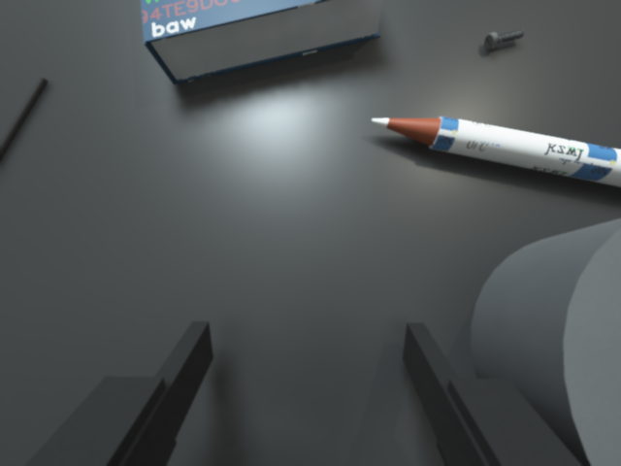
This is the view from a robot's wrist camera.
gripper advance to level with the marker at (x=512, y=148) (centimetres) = 3.5
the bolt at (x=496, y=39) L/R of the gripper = right
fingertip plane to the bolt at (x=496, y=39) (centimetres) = 7.4
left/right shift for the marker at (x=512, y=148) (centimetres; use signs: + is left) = -9.2
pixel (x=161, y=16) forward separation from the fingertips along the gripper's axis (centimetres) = 6.7
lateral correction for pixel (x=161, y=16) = left
